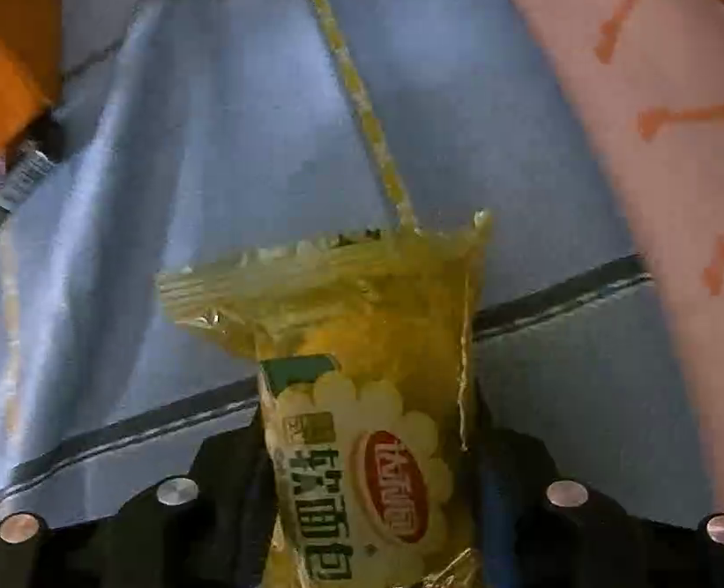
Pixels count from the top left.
- Next, the distance between pixel (693, 103) and pixel (475, 132). Use cm. Return JSON.
- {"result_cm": 7.9}
- Is pixel (693, 103) nearer the camera than pixel (59, 40) is? Return JSON.
- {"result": true}
- the camera and pixel (586, 313) more than 27 centimetres apart? Return JSON.
- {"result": false}
- Pixel (520, 182) or pixel (109, 123), which one's closer? Return JSON.
- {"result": "pixel (520, 182)"}
- How far back from the lens is pixel (294, 145) (cm)? Return JSON.
- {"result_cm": 16.6}
- how far away is pixel (59, 40) from pixel (109, 123)
Use cm. Return JSON.
- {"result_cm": 7.0}
